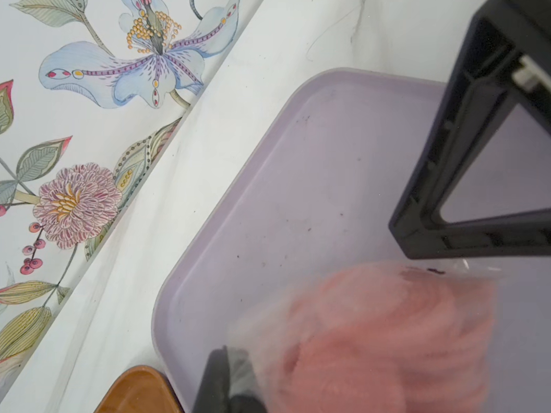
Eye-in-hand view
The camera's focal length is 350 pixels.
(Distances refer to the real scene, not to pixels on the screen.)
Euclidean distance the point at (199, 46) to the point at (202, 22): 25 millimetres
the point at (202, 22) vs the point at (305, 255) nearer: the point at (305, 255)
the point at (117, 203)/the point at (149, 398) farther from lens: the point at (117, 203)
the point at (236, 83) depth from viewpoint: 339 millimetres
sensor-to-point at (199, 46) distance: 391 millimetres
camera range to the point at (121, 151): 367 millimetres
